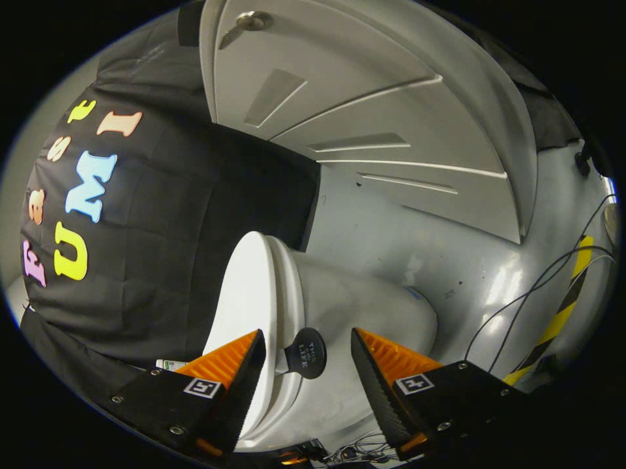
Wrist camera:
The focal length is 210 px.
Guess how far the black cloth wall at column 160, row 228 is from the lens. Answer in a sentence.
The black cloth wall at column 160, row 228 sits about 767 mm away.

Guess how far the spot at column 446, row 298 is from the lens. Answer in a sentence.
The spot at column 446, row 298 sits about 431 mm away.

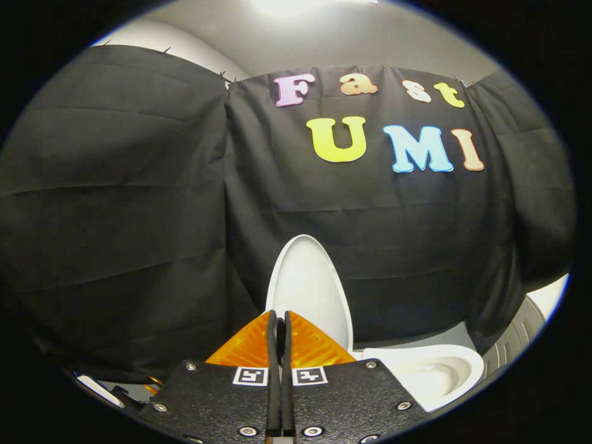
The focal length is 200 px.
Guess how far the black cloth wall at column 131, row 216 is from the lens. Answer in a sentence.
The black cloth wall at column 131, row 216 sits about 563 mm away.

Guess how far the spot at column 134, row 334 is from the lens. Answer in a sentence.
The spot at column 134, row 334 sits about 467 mm away.

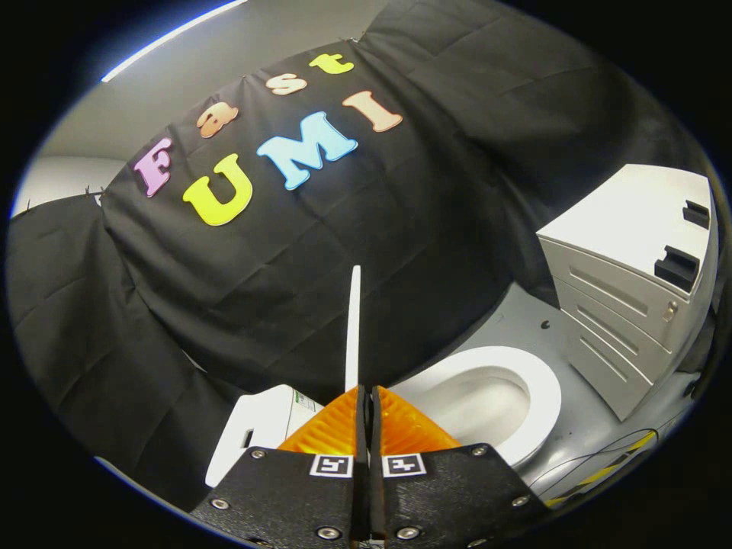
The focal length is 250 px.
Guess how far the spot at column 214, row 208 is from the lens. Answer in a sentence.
The spot at column 214, row 208 sits about 882 mm away.

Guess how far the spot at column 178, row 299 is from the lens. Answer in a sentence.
The spot at column 178, row 299 sits about 859 mm away.

